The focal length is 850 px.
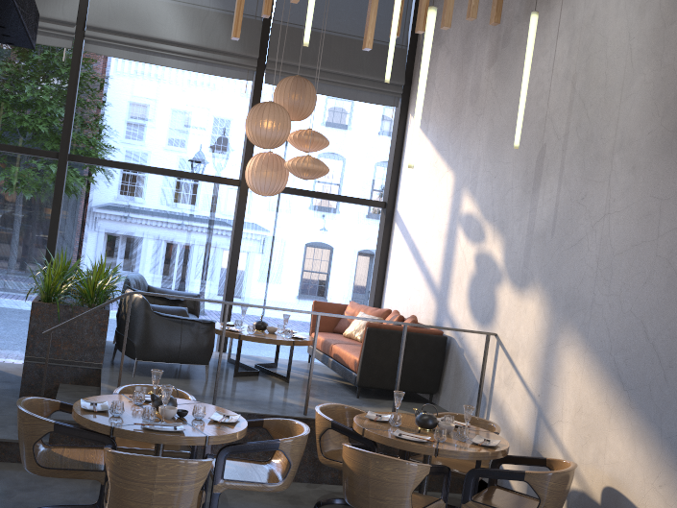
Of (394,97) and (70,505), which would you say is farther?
(394,97)

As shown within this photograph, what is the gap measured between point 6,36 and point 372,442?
458 centimetres

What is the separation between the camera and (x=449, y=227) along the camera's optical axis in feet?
28.6

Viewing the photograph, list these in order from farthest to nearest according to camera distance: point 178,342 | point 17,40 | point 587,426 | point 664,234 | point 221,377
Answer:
point 221,377, point 178,342, point 587,426, point 664,234, point 17,40

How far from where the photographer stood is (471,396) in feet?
25.4

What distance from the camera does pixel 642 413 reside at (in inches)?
213

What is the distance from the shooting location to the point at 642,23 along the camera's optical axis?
5942mm

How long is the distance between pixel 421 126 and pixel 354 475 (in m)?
5.58

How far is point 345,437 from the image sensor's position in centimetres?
656

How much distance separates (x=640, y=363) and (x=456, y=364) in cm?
279

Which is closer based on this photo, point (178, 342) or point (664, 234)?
point (664, 234)

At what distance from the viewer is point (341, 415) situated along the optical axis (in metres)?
6.56

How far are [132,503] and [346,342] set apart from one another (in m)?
5.02

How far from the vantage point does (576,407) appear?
6109 millimetres

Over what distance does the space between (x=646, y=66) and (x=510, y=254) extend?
2.09m

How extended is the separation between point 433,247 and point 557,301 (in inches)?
104

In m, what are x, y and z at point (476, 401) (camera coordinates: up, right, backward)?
(-1.31, 1.23, -7.62)

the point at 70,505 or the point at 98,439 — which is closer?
the point at 98,439

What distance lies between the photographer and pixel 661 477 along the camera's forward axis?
5.16 m

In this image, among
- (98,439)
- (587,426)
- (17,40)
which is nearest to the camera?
(17,40)

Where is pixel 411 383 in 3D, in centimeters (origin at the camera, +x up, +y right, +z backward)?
(-125, 70, -826)

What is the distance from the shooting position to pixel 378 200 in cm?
1059

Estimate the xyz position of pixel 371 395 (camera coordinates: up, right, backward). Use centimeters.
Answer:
(-140, 32, -846)
